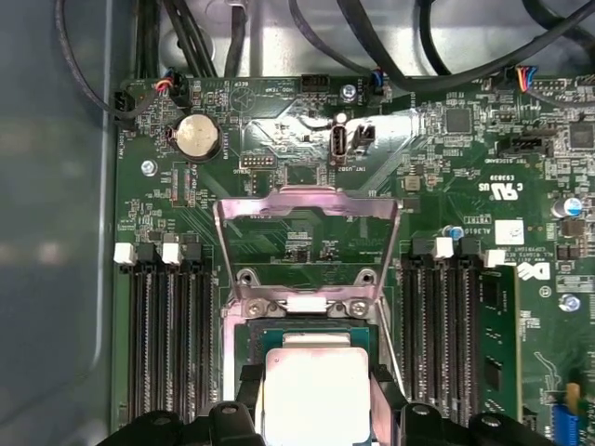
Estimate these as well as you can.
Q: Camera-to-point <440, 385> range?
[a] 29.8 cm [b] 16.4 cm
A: [b] 16.4 cm
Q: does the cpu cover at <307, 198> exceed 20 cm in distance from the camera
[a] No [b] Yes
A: [a] No
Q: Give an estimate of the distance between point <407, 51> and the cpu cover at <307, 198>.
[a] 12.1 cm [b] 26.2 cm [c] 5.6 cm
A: [a] 12.1 cm
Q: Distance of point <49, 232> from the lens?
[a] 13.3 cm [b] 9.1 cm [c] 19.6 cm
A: [a] 13.3 cm
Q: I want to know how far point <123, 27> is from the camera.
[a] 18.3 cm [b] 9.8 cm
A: [a] 18.3 cm
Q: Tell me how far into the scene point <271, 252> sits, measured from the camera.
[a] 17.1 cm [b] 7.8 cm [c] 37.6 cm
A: [a] 17.1 cm
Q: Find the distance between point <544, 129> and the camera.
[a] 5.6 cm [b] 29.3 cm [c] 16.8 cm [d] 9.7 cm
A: [c] 16.8 cm
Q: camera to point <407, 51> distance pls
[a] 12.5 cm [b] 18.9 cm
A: [b] 18.9 cm
